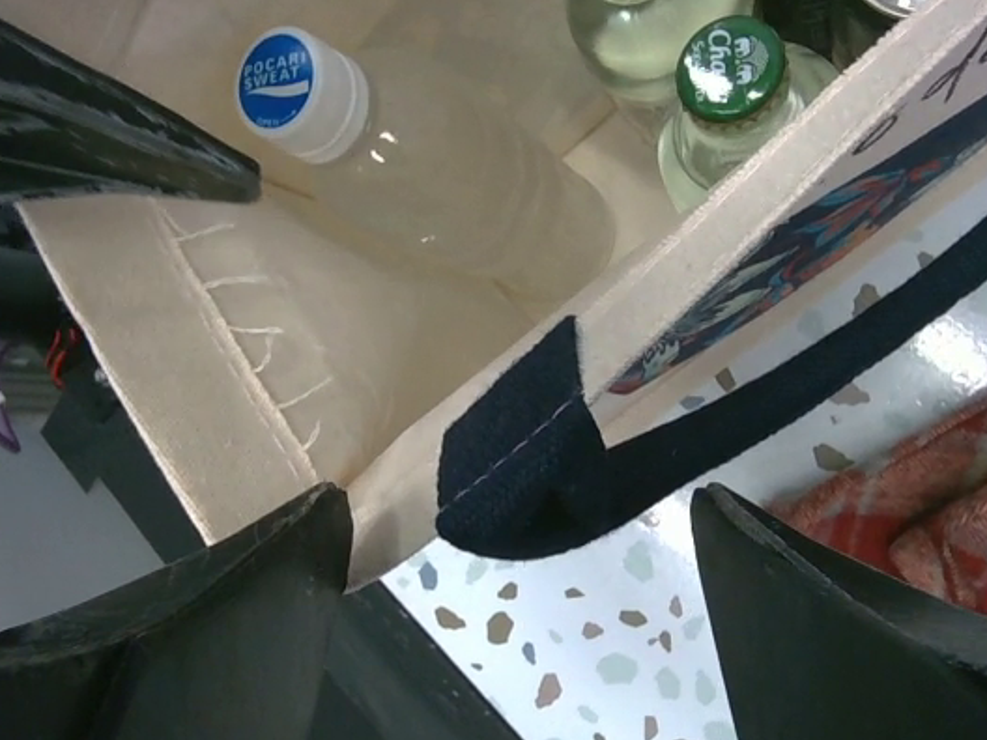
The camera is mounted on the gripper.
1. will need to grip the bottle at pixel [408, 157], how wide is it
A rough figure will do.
6 cm
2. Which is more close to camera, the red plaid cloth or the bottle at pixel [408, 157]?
the bottle
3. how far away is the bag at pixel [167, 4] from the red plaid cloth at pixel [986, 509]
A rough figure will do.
31 cm
